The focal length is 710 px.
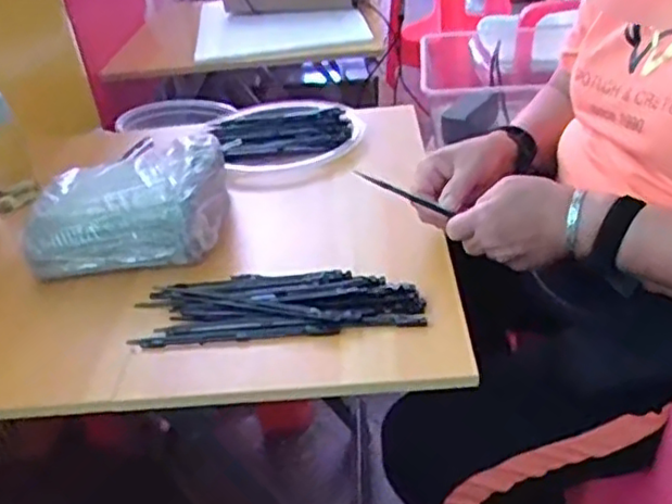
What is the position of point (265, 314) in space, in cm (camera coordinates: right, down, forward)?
(-6.3, 5.6, 64.1)

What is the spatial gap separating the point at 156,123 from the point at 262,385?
2.236 ft

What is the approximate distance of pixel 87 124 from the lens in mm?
1373

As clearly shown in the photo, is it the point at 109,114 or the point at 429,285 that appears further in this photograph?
the point at 109,114

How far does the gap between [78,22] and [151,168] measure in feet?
2.365

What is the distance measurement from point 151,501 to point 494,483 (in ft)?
1.446

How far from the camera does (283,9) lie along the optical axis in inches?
63.60

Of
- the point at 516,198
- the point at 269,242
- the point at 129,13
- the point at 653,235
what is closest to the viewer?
the point at 653,235

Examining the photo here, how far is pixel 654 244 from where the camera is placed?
56.8cm

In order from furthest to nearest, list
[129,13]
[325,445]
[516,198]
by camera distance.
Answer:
[129,13], [325,445], [516,198]

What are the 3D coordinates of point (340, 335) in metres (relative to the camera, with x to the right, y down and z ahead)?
(0.004, 0.073, 0.628)

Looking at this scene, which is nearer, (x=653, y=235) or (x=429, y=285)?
(x=653, y=235)

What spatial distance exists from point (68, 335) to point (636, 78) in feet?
1.855

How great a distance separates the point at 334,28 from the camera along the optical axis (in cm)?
158.7

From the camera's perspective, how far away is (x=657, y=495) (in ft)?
2.404

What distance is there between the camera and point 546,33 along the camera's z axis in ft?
4.905

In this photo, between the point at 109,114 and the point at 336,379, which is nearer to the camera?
the point at 336,379

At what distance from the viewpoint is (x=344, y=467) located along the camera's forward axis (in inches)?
45.68

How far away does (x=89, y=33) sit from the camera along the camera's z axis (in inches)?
54.18

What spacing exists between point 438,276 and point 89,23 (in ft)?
3.356

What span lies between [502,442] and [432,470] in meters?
0.089

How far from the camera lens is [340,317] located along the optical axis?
2.048 feet

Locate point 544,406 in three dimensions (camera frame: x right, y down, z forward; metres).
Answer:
(0.223, 0.165, 0.761)
